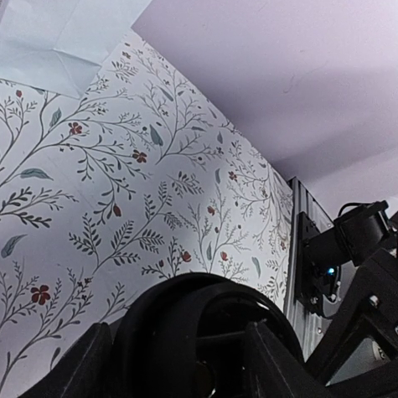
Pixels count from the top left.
Say the move that gets the fingers lined up with the pale blue paper bag at (54, 37). Give it in inches. A rough figure will do. Just the number. Positive means left and down.
Answer:
(+4, -5)
how far do the fingers have to go forward to get to the pale blue paper bag at (54, 37)
Give it in inches. A rough figure will do. Just the number.
Answer:
7
